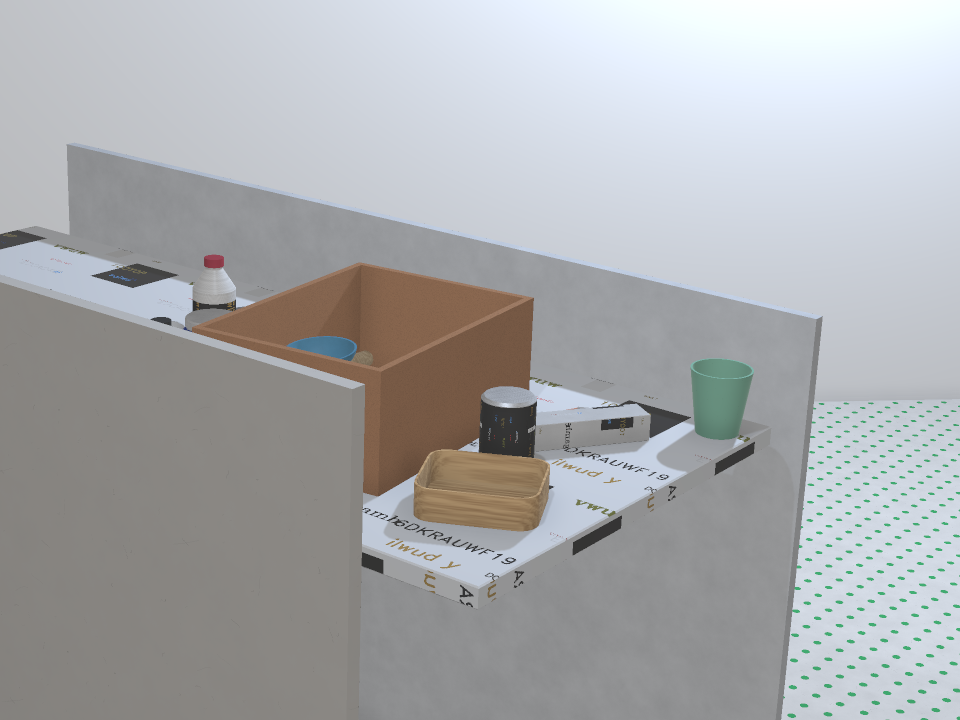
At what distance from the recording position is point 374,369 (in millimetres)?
2327

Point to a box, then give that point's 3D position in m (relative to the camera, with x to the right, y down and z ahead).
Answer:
[591,427], at (0.154, 0.093, 2.562)

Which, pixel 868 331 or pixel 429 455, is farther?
pixel 868 331

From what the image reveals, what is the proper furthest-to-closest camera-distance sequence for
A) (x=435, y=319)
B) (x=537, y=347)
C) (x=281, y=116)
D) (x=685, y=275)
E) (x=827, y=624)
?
(x=685, y=275), (x=281, y=116), (x=827, y=624), (x=537, y=347), (x=435, y=319)

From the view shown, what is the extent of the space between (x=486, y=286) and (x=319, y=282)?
1.434ft

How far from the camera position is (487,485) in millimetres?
2416

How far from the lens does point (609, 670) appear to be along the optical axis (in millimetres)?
3085

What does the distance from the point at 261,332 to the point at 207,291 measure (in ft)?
0.834

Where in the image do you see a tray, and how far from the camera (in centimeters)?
(482, 490), 240.0 centimeters

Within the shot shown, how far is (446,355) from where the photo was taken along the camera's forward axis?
2459mm

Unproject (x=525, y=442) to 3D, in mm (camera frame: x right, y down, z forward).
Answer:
(60, 108, 2425)

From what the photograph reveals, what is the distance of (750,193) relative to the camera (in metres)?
5.031

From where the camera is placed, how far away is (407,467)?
242.6cm

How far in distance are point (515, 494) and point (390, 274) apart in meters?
0.503

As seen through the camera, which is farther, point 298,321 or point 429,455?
point 298,321

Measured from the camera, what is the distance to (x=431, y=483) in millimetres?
2415

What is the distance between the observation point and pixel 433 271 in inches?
122.44

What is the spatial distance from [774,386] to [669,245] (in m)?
2.309

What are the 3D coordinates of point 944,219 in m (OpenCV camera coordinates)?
(1.291, -0.391, 5.145)
